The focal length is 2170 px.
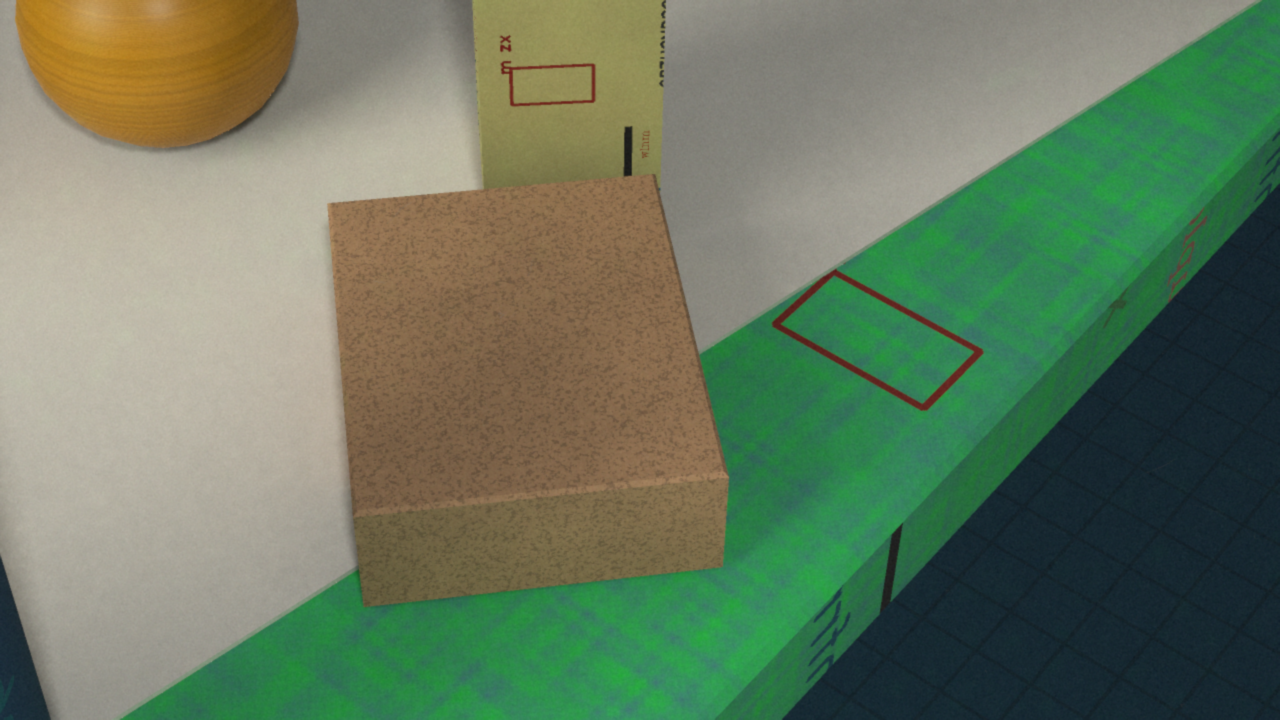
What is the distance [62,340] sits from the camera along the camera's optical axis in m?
0.440

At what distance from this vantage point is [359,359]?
0.401 metres

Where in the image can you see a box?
(521, 391)

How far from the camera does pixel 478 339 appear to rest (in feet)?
1.328

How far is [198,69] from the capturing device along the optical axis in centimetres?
45.0

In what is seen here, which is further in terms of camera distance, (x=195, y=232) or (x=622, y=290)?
(x=195, y=232)

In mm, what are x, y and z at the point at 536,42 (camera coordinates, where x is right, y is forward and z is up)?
(-20, 423, 62)

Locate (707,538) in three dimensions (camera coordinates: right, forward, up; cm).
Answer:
(1.2, 39.4, -3.2)

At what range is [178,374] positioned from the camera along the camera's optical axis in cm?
43.4

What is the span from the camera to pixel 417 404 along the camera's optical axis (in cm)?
39.3

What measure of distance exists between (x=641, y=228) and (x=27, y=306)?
12.9 cm

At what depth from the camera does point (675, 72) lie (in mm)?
504

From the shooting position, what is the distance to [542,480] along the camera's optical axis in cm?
38.1

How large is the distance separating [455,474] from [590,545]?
0.028 metres

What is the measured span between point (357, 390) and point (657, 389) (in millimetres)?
55

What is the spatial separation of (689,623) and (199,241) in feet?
0.467

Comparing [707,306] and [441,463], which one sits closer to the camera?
[441,463]

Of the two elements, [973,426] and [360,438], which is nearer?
[360,438]
